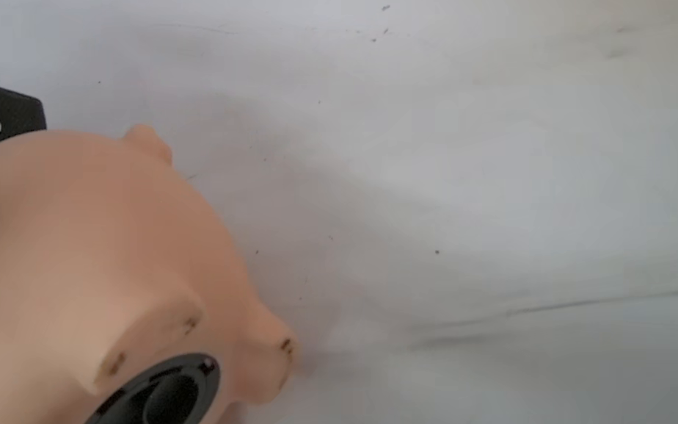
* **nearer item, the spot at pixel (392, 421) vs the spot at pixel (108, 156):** the spot at pixel (108, 156)
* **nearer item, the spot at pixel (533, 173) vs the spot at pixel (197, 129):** the spot at pixel (533, 173)
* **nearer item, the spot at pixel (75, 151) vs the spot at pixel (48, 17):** the spot at pixel (75, 151)
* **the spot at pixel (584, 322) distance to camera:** 14.4 centimetres
